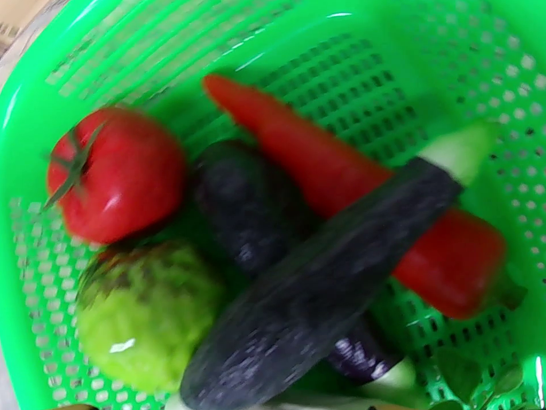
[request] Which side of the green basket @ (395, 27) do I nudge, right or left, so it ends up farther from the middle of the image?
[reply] Left.
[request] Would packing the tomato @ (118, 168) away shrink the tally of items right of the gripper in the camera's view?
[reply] No.
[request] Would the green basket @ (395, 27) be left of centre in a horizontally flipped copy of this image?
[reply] Yes.
